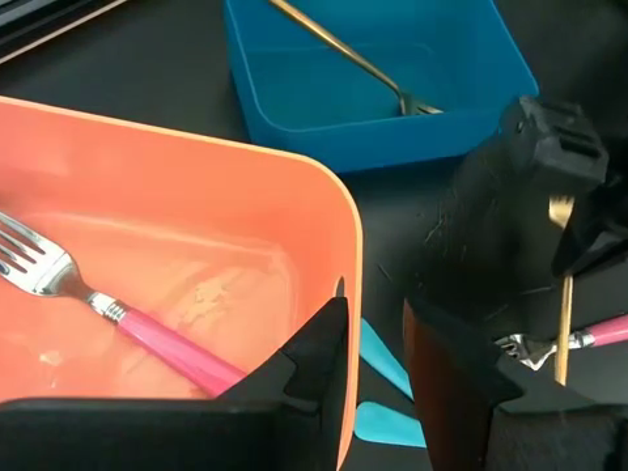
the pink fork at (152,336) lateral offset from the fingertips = Left by 10.2 centimeters
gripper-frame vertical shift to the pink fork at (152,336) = Down by 6.3 centimeters
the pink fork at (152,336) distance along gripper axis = 8.7 centimeters
